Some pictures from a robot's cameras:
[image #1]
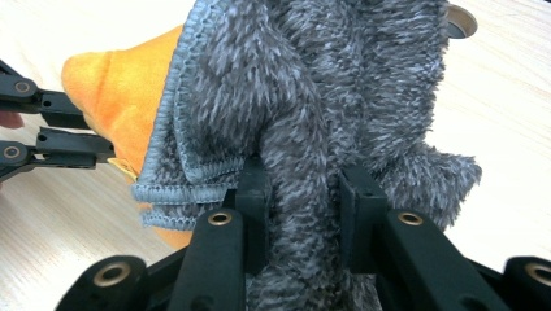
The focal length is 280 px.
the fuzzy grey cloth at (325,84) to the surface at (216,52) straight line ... 34 millimetres
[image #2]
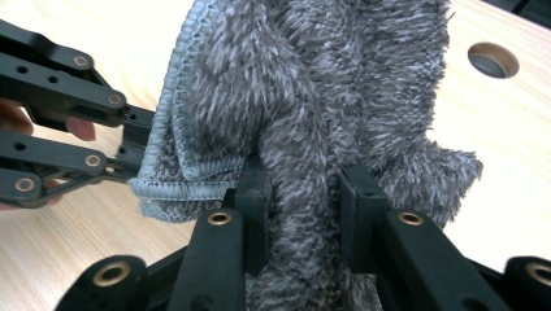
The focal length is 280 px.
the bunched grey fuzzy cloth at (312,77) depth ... 90 millimetres
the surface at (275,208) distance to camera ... 85 millimetres
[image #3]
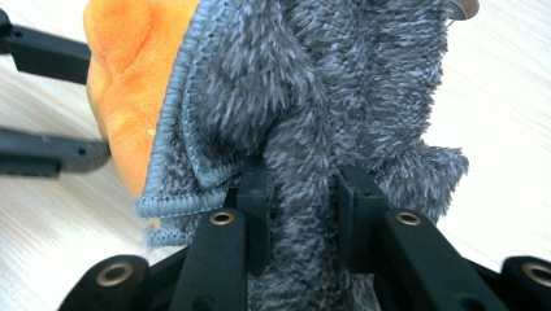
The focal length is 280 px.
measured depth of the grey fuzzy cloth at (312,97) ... 84 millimetres
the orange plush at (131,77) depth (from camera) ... 102 millimetres
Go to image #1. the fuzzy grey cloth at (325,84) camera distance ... 88 millimetres
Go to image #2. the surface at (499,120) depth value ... 257 millimetres
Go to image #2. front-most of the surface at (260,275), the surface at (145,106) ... the surface at (260,275)
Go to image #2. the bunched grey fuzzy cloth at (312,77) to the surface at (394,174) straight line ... 43 millimetres
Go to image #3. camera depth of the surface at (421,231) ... 65 millimetres
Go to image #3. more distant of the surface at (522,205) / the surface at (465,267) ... the surface at (522,205)
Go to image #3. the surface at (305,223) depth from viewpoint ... 83 millimetres
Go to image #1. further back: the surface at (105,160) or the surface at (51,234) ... the surface at (51,234)
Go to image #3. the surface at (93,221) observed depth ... 183 millimetres
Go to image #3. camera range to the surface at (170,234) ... 96 millimetres
